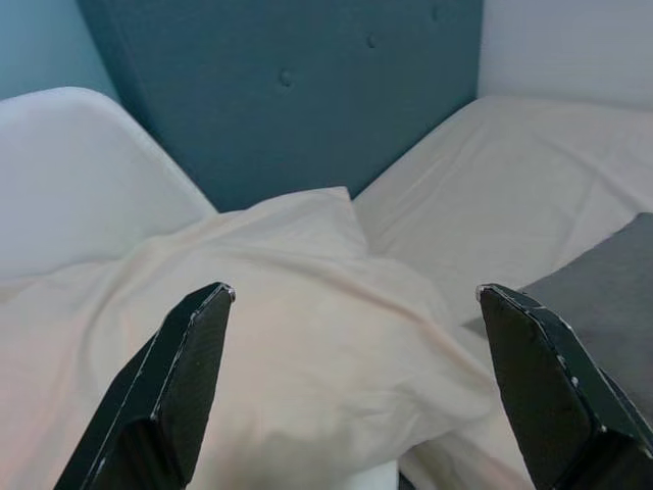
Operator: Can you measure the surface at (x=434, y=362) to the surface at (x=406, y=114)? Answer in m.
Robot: 0.615 metres
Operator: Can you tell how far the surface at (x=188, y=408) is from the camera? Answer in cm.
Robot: 7.9 centimetres
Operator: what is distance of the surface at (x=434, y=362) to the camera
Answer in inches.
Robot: 17.0 inches
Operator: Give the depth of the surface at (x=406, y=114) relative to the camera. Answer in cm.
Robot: 89.2 centimetres
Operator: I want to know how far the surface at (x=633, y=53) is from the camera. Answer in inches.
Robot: 33.0 inches
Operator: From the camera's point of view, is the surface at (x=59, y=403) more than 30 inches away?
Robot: nope
